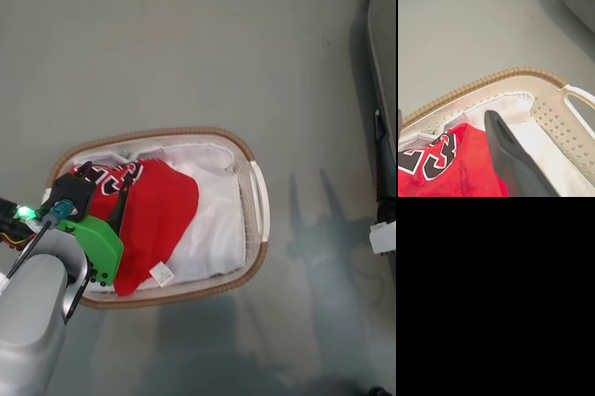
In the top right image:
(1) From where this photo was taken, how far away is the basket @ (526, 71) in cm? Round it.
Solution: about 32 centimeters
(2) Along the viewing direction, how far away is the point at (529, 112) in cm? Round it.
Solution: about 38 centimeters
(3) Estimate depth: the point at (533, 64). (in cm) Round it.
Solution: about 53 centimeters
(4) So how far is the point at (533, 64) from the basket @ (526, 71) in cm? Round it.
Solution: about 22 centimeters
(5) Range to the point at (436, 7) in cm? Round it.
Solution: about 57 centimeters
(6) Tell me how far into the scene the point at (469, 25) sits, measured from the camera. (in cm) Round it.
Solution: about 56 centimeters
